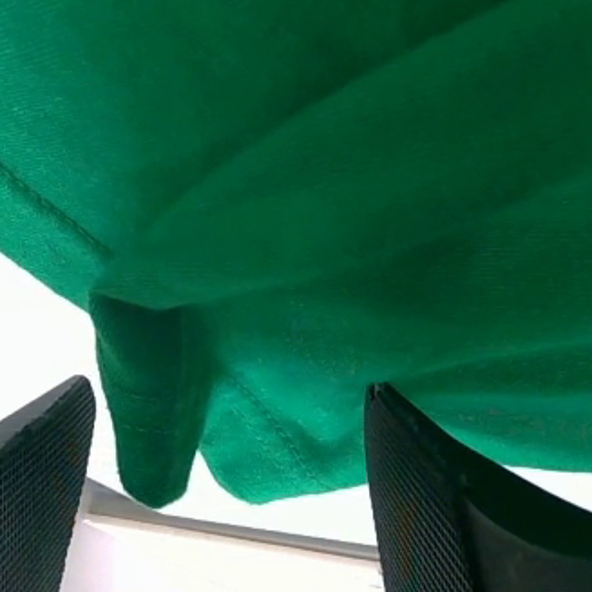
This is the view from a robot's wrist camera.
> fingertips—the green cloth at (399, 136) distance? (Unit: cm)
8 cm
